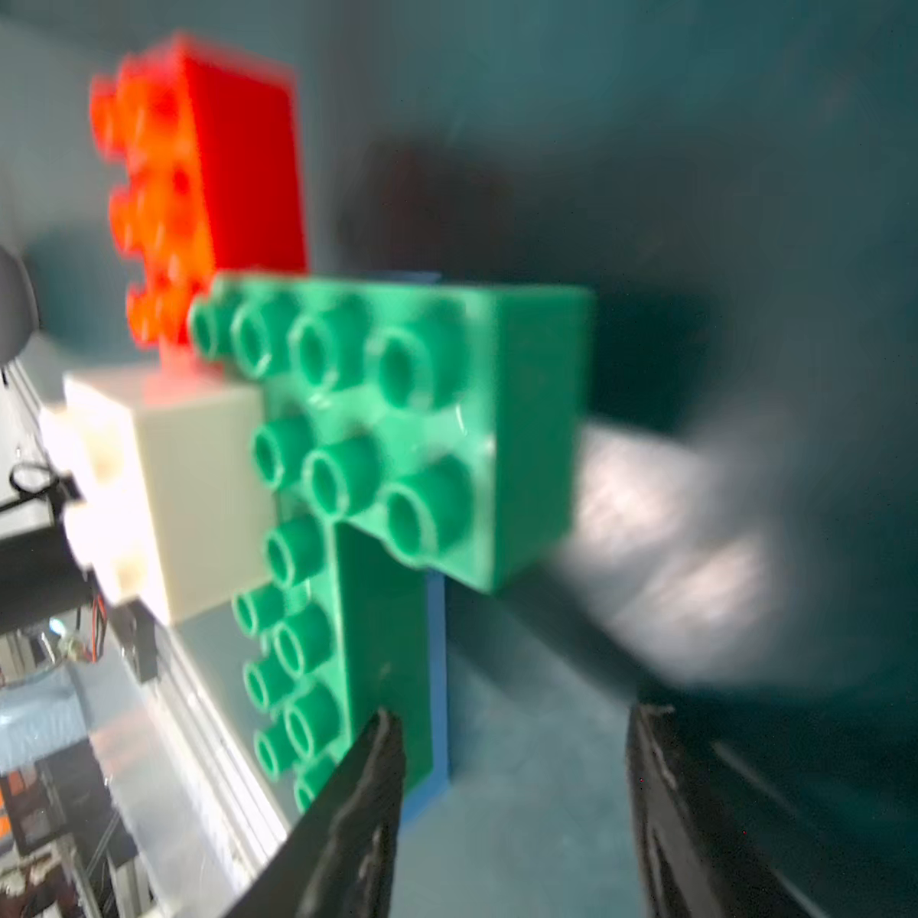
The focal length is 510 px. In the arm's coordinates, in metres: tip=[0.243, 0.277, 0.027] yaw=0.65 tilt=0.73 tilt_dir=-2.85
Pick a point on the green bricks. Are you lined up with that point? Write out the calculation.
Green bricks: at (415, 396)
Where the gripper would land if lowered straight down: (560, 688)
Error right in the picture ≈ 0.004 m
Error up in the picture ≈ 0.063 m
Picture right, in the arm's axes = (cos(yaw), sin(yaw)) = (cos(0.65), sin(0.65)) = (0.796, 0.605)
Picture up, in the arm's axes = (-sin(yaw), cos(yaw)) = (-0.605, 0.796)
Move = error right × picture right + error up × picture up = 0.004 × (0.796, 0.605) + 0.063 × (-0.605, 0.796) = (-0.035, 0.053) m
New position = tip + move = (0.243, 0.277) + (-0.035, 0.053) = (0.208, 0.330) m
Distance to move = √((-0.035)² + 0.053²) = 0.064 m
Lined up (within 0.02 m)? 0.064 ≥ 0.02, so no
